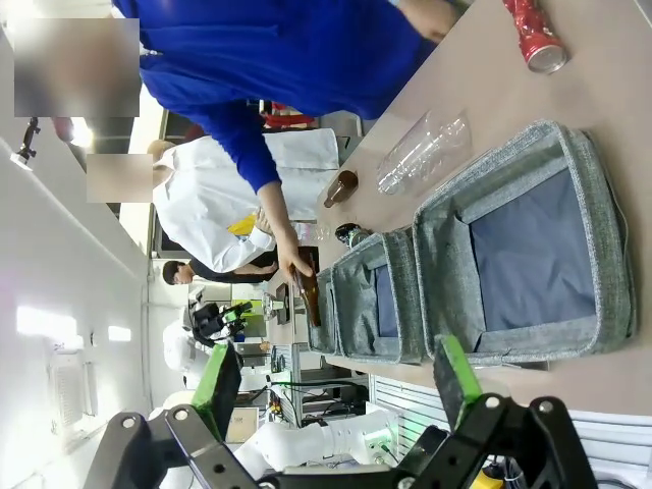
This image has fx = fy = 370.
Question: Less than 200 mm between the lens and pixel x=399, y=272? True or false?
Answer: False.

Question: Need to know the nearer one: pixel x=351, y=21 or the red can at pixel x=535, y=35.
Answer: red can at pixel x=535, y=35

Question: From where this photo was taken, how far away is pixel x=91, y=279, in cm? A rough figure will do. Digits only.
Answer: 324

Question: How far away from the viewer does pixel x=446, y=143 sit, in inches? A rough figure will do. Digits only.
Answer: 22

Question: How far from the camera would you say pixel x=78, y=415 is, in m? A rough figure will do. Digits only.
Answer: 2.41

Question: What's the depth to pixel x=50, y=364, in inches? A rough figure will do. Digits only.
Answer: 84

